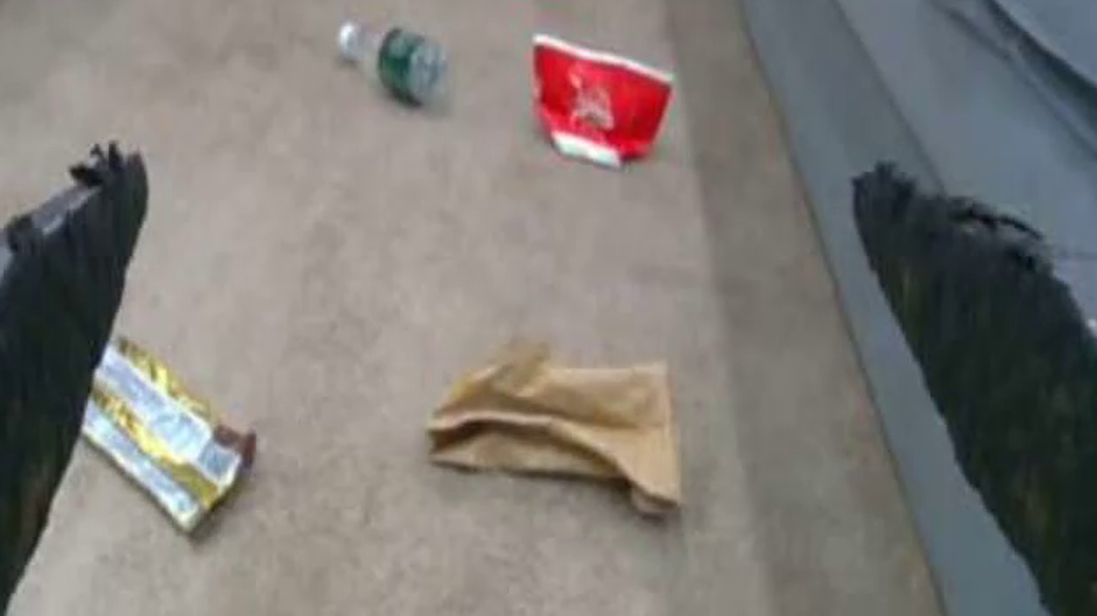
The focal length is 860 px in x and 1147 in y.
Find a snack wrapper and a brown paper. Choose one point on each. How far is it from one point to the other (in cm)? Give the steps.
Snack wrapper: at (158, 434), depth ≈ 62.3 cm
Brown paper: at (532, 416), depth ≈ 61.6 cm
Offset in the image plane ≈ 27.2 cm
Depth offset = 62.3 - 61.6 = 0.7 cm
Straight-line distance = sqrt(offset in the image plane^2 + depth offset^2) = sqrt(27.2^2 + 0.7^2) = 27.2 cm
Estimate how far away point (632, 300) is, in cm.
80.3
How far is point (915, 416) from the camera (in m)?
0.638
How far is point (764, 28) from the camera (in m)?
1.226
